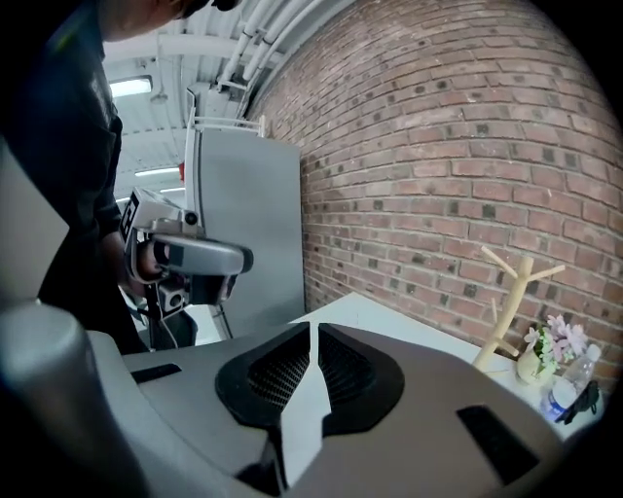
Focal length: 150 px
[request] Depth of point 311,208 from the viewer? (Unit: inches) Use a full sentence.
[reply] The camera sees point 311,208 at a depth of 33.3 in.
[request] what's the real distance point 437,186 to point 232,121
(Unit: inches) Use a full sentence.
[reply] distance from point 437,186 to point 232,121 is roughly 57.9 in
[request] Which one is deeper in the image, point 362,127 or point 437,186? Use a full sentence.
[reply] For point 437,186 versus point 362,127, the deeper object is point 362,127.
